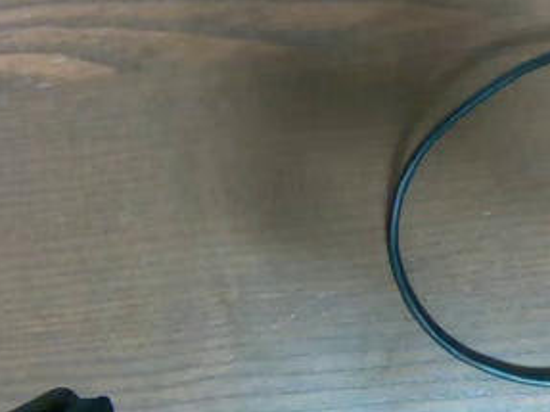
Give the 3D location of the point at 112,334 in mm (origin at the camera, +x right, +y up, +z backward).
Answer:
(-65, -53, -272)

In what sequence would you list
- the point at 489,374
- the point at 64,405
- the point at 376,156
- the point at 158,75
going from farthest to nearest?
1. the point at 158,75
2. the point at 376,156
3. the point at 489,374
4. the point at 64,405

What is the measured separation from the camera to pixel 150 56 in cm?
28.4

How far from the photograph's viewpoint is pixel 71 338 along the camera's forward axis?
0.275 metres

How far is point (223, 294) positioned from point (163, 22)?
0.396 feet

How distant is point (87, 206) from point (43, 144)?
1.31 inches

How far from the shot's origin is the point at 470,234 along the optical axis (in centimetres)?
24.7

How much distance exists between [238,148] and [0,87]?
0.352 feet

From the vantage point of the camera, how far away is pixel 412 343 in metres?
0.247

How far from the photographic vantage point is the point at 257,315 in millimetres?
261

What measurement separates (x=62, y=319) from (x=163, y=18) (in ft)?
0.439

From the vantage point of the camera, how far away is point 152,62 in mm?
284

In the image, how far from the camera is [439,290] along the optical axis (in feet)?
0.810

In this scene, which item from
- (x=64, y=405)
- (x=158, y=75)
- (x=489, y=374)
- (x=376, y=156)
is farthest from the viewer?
(x=158, y=75)

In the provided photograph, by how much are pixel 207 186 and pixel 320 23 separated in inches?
3.34

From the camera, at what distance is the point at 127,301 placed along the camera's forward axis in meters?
0.273

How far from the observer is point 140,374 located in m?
0.268

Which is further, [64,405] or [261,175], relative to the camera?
[261,175]

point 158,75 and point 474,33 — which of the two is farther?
point 158,75

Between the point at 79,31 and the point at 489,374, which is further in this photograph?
the point at 79,31

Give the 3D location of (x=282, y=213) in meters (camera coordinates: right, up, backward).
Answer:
(0.004, -0.003, -0.264)

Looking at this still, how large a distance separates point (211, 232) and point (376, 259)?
0.227 ft

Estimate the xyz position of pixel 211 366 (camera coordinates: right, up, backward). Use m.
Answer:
(-0.024, -0.065, -0.262)
